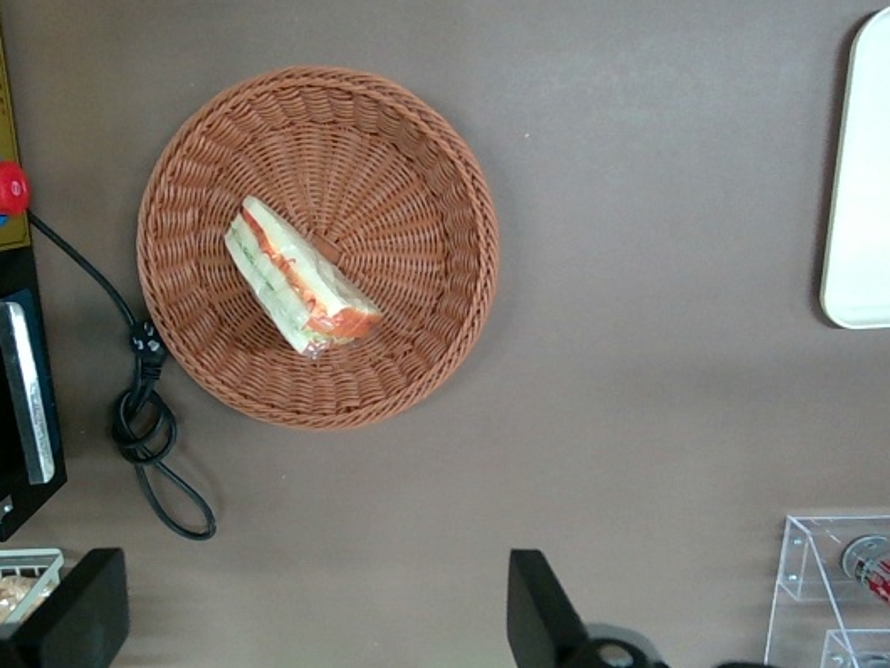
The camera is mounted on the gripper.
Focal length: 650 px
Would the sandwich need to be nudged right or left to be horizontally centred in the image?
Right
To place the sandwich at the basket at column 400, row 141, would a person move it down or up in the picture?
Up
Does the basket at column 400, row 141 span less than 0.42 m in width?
Yes
